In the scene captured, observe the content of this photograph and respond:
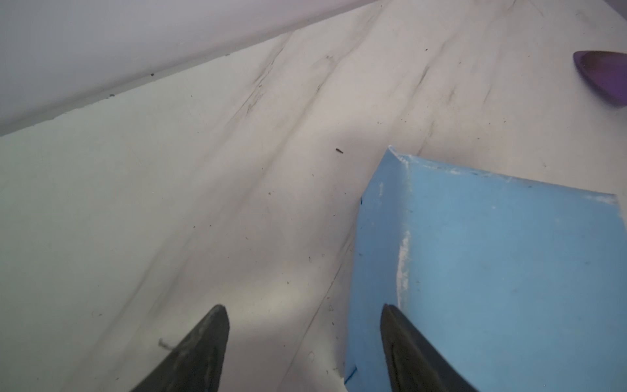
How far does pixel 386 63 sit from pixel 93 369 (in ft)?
1.172

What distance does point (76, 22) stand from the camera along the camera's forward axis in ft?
0.619

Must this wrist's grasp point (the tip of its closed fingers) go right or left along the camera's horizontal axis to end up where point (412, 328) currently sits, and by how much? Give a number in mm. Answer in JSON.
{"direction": "right", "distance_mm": 37}

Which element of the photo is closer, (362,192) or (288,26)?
(362,192)

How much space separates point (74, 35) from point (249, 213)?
0.709 feet

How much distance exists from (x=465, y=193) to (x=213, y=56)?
0.266m

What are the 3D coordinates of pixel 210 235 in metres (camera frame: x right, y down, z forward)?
(-0.082, 0.033, 0.183)

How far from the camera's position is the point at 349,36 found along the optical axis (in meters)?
0.255

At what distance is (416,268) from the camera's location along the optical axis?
107 mm

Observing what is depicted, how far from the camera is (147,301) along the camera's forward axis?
0.547ft

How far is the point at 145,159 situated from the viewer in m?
0.199

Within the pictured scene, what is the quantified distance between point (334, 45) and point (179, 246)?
0.250 meters

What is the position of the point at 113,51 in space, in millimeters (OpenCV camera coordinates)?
(-195, -132, 219)

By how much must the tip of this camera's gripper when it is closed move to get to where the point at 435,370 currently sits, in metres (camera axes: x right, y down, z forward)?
(0.036, -0.003, -0.032)

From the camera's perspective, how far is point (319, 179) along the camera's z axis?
0.202m

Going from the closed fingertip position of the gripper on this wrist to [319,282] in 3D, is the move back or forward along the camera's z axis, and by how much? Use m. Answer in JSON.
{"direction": "forward", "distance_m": 0.082}

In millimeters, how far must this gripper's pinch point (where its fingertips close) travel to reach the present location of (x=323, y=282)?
84

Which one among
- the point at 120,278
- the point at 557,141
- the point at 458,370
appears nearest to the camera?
the point at 458,370

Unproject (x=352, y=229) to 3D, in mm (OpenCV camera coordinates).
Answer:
(38, 30, 191)

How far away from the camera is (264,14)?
0.260m

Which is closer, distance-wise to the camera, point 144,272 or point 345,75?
point 144,272

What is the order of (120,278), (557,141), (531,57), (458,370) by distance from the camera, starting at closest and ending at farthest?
(458,370), (120,278), (557,141), (531,57)

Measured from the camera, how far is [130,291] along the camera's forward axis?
6.61 inches

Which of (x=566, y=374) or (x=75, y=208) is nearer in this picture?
(x=566, y=374)

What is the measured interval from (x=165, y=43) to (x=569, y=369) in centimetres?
37.5

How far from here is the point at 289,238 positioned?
18.6cm

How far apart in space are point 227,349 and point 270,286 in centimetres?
4.9
